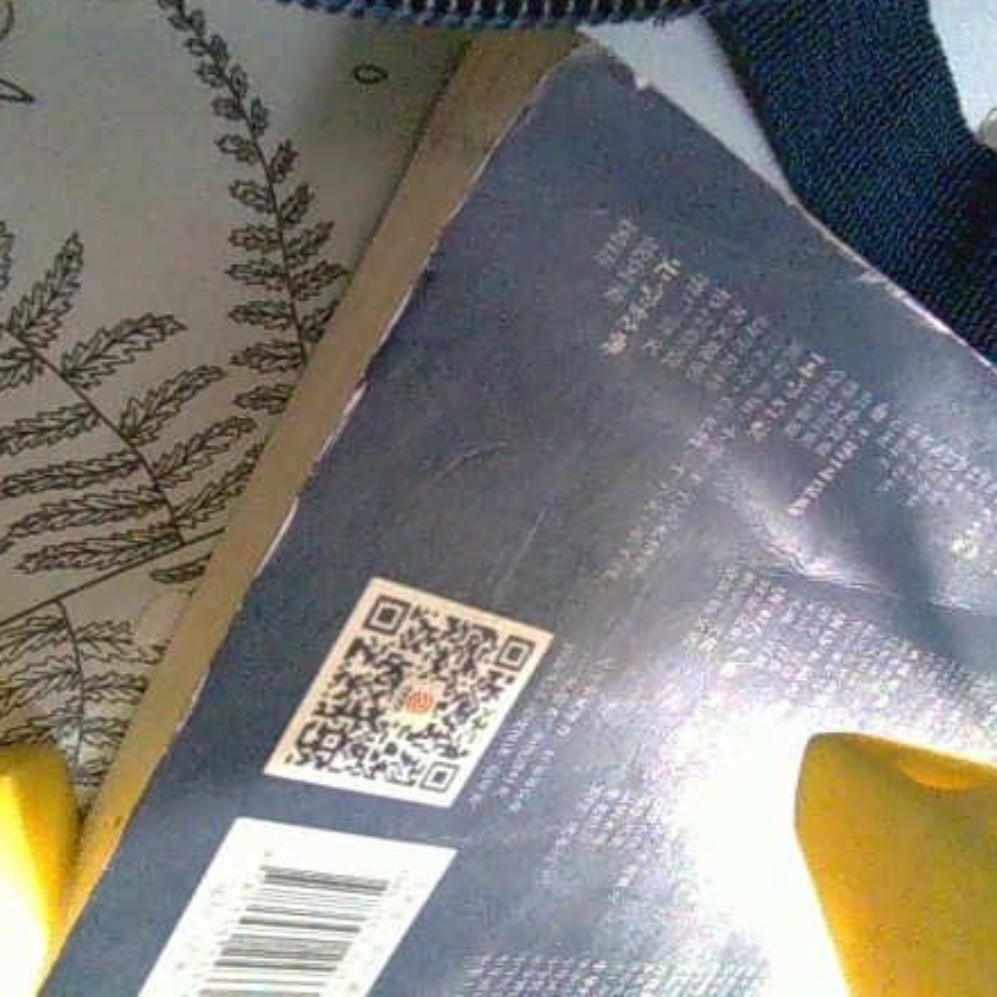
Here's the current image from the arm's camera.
After turning the image a quarter turn clockwise, would the strap seen at [952, 184] sit below or above the dark blue book seen at [681, 591]? -> below
Reading the photo left to right like a line of English text, do you come to the strap seen at [952, 184] before or after the photo's centre? -> after
